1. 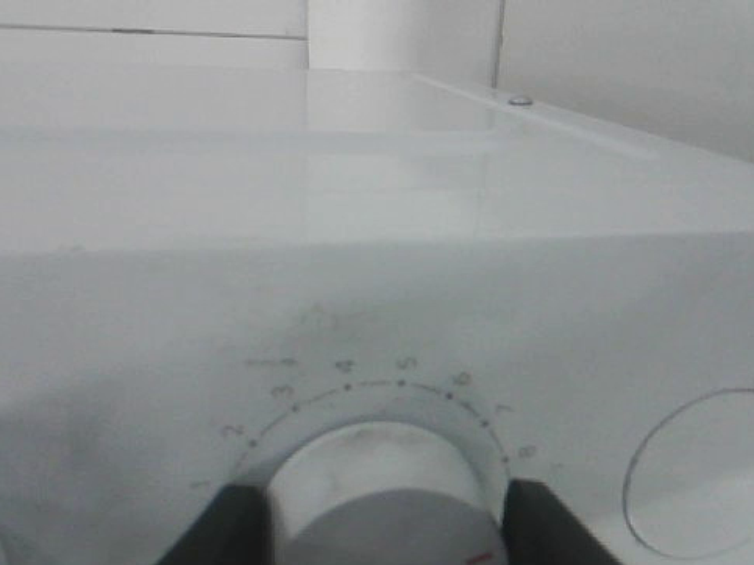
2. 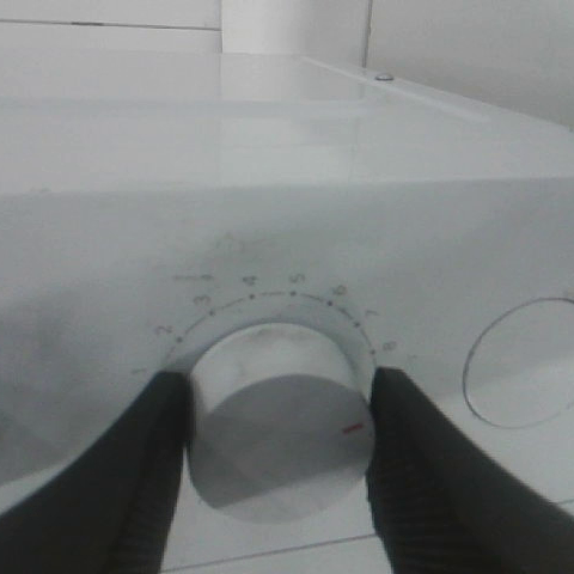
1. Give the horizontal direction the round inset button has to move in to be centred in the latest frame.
Left
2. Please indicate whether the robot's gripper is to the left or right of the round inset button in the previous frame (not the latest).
Left
